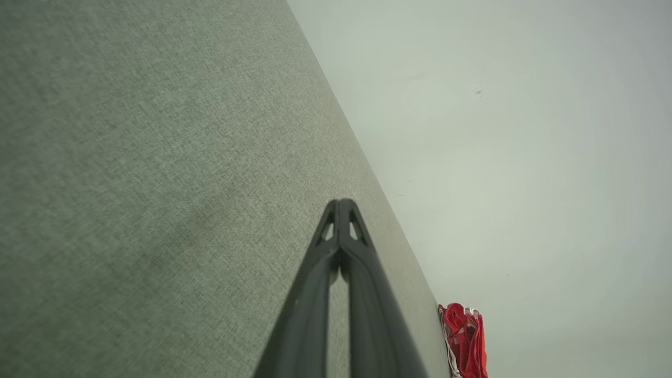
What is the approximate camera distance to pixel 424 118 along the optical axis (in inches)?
19.37

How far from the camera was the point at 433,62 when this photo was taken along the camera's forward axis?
17.85 inches

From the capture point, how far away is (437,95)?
1.552 ft

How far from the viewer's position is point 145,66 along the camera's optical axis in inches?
4.56

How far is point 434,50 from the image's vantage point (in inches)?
17.64

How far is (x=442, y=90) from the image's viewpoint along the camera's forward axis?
0.47 meters

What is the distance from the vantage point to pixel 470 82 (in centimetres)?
47.0

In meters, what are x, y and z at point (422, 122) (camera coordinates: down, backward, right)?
(-0.149, -0.495, 0.171)

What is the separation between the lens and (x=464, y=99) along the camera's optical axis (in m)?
0.48

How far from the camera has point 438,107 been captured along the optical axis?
48.2 cm

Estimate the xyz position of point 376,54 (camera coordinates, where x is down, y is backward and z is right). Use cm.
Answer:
(-26.0, -45.4, 7.3)

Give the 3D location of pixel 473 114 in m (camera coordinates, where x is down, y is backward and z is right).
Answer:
(-0.164, -0.491, 0.269)
